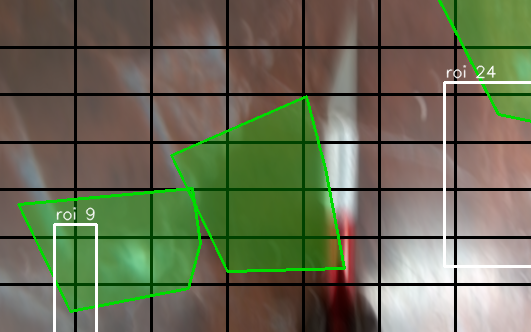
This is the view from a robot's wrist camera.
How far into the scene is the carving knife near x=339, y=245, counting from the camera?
Approximately 9 centimetres.
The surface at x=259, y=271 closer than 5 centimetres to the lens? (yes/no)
No
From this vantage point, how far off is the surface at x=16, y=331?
The depth is 11 centimetres.
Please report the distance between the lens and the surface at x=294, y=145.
About 9 centimetres from the camera.
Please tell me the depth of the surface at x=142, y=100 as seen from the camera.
9 centimetres or so.
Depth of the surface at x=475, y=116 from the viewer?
Roughly 8 centimetres.
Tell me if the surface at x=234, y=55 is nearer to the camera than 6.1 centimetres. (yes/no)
No
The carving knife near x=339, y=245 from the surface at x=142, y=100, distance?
About 6 centimetres apart.
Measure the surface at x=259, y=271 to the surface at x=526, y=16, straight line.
That's roughly 9 centimetres.
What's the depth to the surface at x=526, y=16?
Around 7 centimetres.
